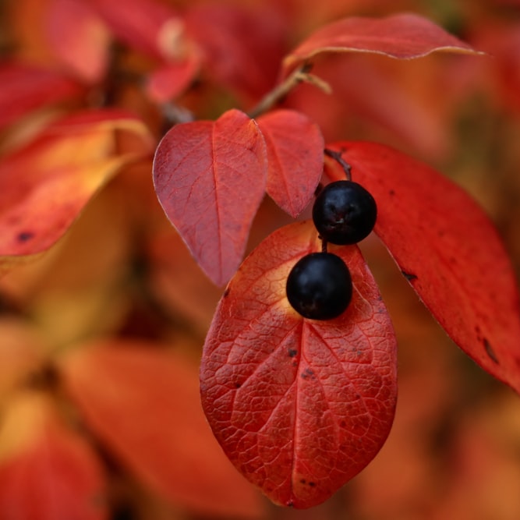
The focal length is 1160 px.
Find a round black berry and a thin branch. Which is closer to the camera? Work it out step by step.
Round black berry: at (320, 286), depth ≈ 14.3 cm
Thin branch: at (288, 88), depth ≈ 17.3 cm
Comparison: 14.3 < 17.3
Closer to the camera: round black berry
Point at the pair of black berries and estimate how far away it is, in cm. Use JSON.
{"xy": [324, 267], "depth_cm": 14.4}
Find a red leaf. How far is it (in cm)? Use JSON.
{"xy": [298, 375], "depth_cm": 14.7}
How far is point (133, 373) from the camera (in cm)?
21.8
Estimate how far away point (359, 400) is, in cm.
14.6
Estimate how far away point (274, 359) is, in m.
0.147
